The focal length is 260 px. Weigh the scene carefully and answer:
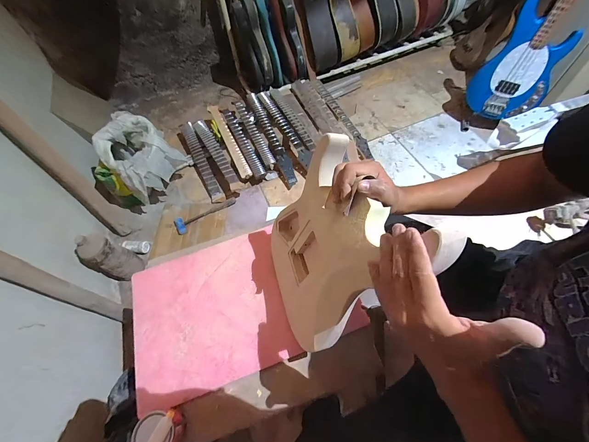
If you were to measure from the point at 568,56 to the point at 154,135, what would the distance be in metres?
1.792

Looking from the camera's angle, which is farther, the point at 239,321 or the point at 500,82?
the point at 500,82

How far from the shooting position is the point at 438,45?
174.5cm

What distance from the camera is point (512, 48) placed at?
1136 millimetres

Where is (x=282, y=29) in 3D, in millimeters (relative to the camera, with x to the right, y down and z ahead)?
(-62, -1009, 1355)

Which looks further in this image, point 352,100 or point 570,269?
point 352,100

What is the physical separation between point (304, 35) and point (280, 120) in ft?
1.531

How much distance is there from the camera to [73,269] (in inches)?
37.86

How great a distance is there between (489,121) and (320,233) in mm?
1448

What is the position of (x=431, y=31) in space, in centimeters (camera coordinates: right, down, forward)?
(87.4, -121.5, 164.4)

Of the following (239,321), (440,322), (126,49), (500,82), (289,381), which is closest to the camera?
(440,322)

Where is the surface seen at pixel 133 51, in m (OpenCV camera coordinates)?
(-0.893, -0.939, 1.425)

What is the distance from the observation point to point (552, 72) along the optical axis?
113.7 cm

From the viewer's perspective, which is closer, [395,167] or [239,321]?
[239,321]

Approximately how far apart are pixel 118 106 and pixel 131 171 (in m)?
0.856

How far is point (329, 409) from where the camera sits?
54.0 cm

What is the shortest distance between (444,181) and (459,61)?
1.684 metres

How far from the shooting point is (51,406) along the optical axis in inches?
25.27

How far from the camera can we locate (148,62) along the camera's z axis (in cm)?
149.4

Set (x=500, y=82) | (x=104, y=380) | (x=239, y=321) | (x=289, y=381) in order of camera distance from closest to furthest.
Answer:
(x=289, y=381) < (x=239, y=321) < (x=104, y=380) < (x=500, y=82)

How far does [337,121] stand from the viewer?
1.388 meters

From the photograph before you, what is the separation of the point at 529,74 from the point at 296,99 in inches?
42.69

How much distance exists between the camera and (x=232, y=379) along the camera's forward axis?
557mm
